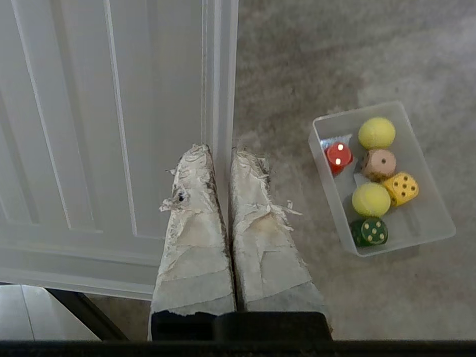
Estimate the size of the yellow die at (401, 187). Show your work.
Real size: about 5.3 cm
Edge pixels: (389, 194), (415, 181)
Size in the image = sqrt((415 - 389)^2 + (194 - 181)^2) = 29 px
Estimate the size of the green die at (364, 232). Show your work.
Real size: about 6.0 cm
Edge pixels: (352, 236), (386, 228)
Size in the image = sqrt((386 - 352)^2 + (236 - 228)^2) = 35 px
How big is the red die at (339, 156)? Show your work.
Real size: about 5.0 cm
Edge pixels: (327, 162), (351, 152)
Size in the image = sqrt((351 - 327)^2 + (162 - 152)^2) = 26 px
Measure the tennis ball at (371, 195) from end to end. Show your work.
Real size: about 6.3 cm
Edge pixels: (371, 182), (371, 216)
Size in the image = 216 - 182 = 34 px
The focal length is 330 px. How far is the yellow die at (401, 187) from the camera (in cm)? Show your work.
Depth = focal length * real size / size in the image = 330 * 5.3 / 29 = 60.3 cm
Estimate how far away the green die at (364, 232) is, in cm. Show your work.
Depth = focal length * real size / size in the image = 330 * 6.0 / 35 = 56.6 cm
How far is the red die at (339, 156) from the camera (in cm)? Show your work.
Depth = focal length * real size / size in the image = 330 * 5.0 / 26 = 63.5 cm
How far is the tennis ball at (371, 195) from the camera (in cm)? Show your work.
Depth = focal length * real size / size in the image = 330 * 6.3 / 34 = 61.1 cm
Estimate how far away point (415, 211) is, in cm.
60.2
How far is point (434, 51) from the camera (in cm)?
72.1
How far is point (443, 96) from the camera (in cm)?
69.4
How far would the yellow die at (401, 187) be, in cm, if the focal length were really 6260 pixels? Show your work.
Depth = focal length * real size / size in the image = 6260 * 5.3 / 29 = 1144.1 cm
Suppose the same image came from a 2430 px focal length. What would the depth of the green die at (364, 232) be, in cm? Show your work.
Depth = focal length * real size / size in the image = 2430 * 6.0 / 35 = 416.6 cm
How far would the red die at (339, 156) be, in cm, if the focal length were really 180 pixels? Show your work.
Depth = focal length * real size / size in the image = 180 * 5.0 / 26 = 34.6 cm
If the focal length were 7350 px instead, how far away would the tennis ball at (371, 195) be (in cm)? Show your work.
Depth = focal length * real size / size in the image = 7350 * 6.3 / 34 = 1361.9 cm
